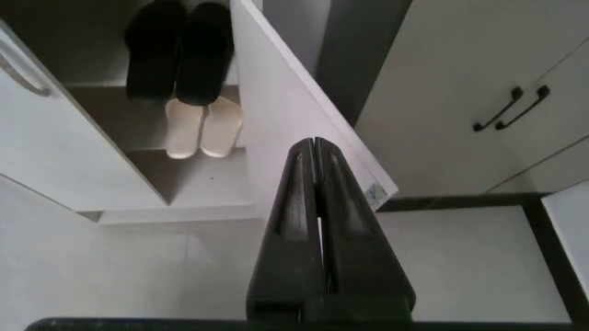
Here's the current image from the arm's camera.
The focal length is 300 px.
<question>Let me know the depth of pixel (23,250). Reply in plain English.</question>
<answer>From the lens, pixel (23,250) is about 97.2 cm away.</answer>
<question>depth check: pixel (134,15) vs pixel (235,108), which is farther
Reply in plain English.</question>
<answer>For pixel (134,15) versus pixel (235,108), the deeper object is pixel (235,108).</answer>
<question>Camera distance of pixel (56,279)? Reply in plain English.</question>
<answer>From the lens, pixel (56,279) is about 93.2 cm away.</answer>
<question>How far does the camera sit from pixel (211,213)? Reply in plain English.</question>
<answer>The distance between the lens and pixel (211,213) is 101.5 cm.</answer>
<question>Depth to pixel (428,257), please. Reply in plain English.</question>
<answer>The distance between the lens and pixel (428,257) is 100.4 cm.</answer>
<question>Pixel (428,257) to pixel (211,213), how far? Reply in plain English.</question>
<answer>Measured in 3D, the distance from pixel (428,257) to pixel (211,213) is 74.5 cm.</answer>
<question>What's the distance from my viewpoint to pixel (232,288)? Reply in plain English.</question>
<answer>The distance between the lens and pixel (232,288) is 93.0 cm.</answer>
